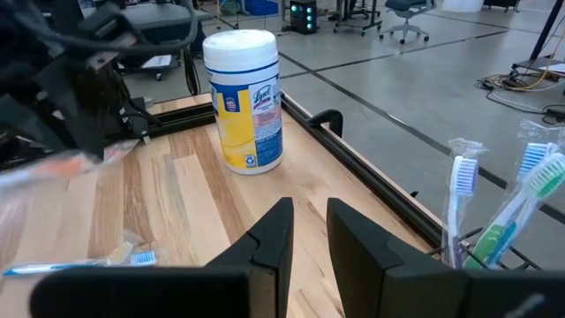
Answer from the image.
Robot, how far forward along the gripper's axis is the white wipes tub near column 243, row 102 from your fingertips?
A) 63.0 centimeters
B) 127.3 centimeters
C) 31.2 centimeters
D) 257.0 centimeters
C) 31.2 centimeters
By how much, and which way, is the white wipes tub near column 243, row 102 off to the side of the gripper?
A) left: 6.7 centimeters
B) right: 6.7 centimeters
A) left: 6.7 centimeters
